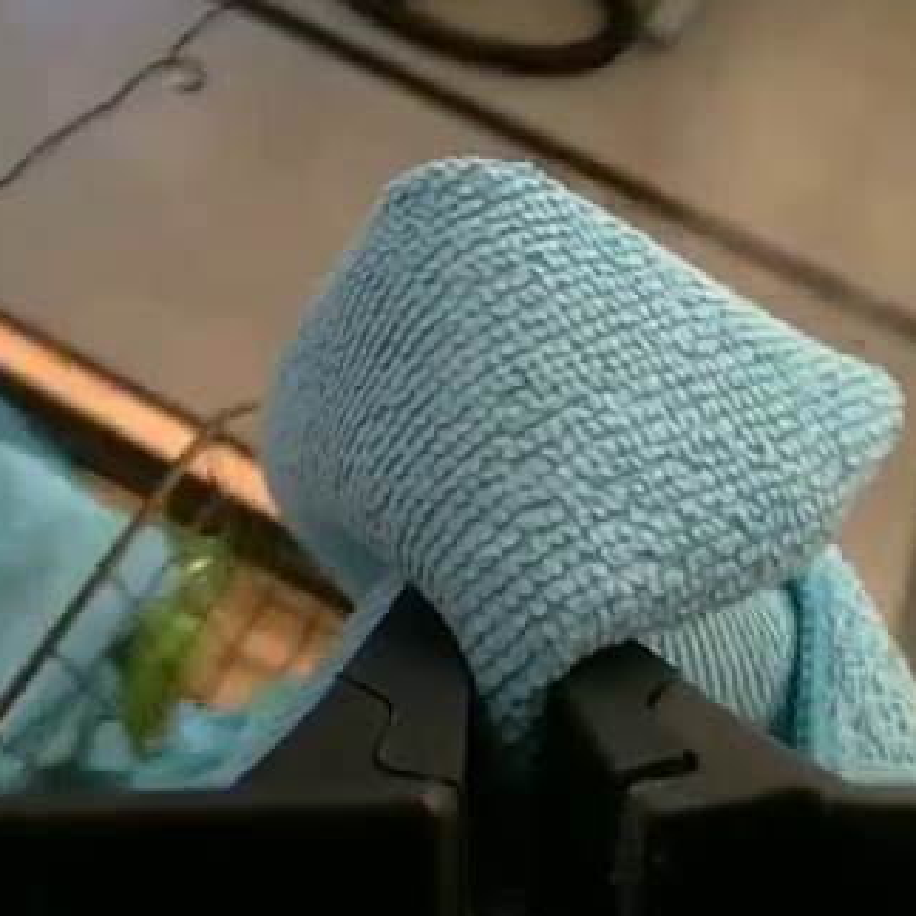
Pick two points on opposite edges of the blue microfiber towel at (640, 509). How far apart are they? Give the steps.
Real size ≈ 5.2 cm
Edge pixels: (501, 748), (757, 310)
Size in the image = √((757 - 501)² + (748 - 310)²) = 507 px
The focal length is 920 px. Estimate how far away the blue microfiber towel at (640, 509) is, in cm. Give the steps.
Depth = focal length · real size / size in the image = 920 · 5.2 / 507 = 9.4 cm
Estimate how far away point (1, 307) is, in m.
1.46
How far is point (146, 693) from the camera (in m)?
0.35
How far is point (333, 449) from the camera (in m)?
0.10
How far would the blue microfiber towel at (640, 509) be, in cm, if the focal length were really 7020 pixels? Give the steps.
Depth = focal length · real size / size in the image = 7020 · 5.2 / 507 = 72.0 cm
